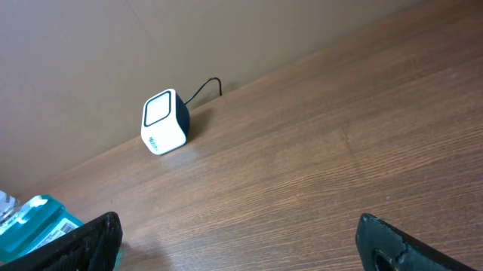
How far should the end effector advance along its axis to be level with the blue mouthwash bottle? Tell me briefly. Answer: 14.0 cm in the pointing direction.
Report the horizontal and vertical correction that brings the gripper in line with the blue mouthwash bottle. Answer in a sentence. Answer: Shift 24.0 cm left and 14.2 cm down.
